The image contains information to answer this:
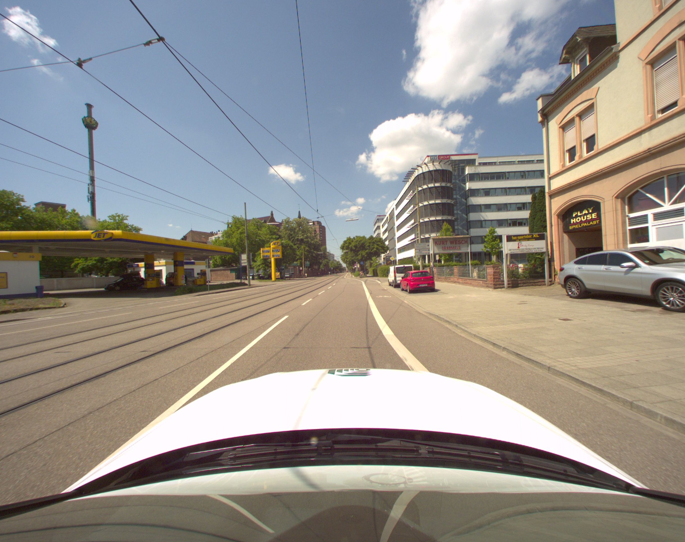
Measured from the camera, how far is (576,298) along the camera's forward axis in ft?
29.4

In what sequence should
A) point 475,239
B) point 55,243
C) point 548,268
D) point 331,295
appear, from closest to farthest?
point 548,268 < point 331,295 < point 55,243 < point 475,239

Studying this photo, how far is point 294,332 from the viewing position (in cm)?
657

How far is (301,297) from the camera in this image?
639 inches

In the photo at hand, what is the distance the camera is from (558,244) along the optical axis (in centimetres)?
1343

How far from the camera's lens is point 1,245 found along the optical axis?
22.1 meters

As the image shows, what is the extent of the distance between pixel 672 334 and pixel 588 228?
33.4ft

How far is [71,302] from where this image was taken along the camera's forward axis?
1926cm

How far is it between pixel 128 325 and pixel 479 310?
11.9 meters

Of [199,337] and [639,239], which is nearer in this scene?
[199,337]

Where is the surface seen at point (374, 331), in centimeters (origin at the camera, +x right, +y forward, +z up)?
(81, 654, -150)

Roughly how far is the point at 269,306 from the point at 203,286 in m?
22.6

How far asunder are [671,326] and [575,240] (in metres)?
10.1

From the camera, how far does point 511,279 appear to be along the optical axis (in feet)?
46.3

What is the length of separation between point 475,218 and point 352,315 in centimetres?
5039

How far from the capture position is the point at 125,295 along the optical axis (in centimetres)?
2535

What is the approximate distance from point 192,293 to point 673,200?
105 feet

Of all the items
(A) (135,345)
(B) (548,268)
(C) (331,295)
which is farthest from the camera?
(C) (331,295)

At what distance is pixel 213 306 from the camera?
44.3 ft

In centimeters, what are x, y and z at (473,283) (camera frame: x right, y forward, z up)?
(854, 1680, -77)

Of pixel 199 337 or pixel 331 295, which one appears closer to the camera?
pixel 199 337

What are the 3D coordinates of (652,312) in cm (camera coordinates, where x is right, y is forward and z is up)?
(754, 623, -101)

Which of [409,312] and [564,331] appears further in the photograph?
[409,312]
